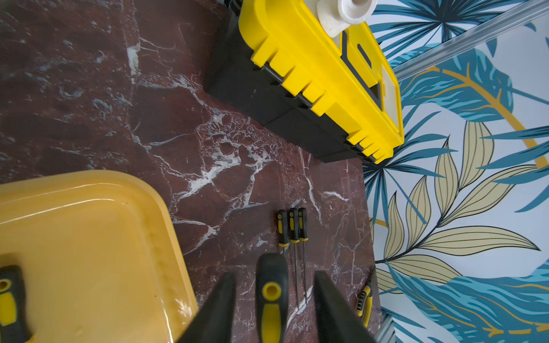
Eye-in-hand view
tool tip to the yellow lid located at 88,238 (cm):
20
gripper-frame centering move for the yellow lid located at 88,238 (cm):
left: 18 / down: 5
